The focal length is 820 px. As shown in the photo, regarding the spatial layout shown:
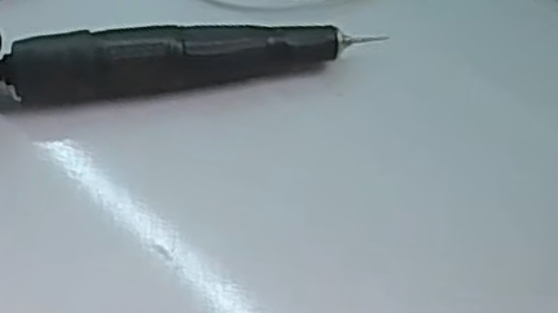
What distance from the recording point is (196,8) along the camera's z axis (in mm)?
411

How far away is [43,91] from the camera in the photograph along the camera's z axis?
1.133ft

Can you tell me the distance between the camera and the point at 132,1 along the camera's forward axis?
0.409 meters

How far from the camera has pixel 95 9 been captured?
0.403m

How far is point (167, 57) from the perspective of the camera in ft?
1.128

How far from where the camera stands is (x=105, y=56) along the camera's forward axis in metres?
0.338

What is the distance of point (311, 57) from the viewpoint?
369 millimetres

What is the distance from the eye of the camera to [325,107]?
0.446 m

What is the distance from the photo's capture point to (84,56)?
1.107 feet
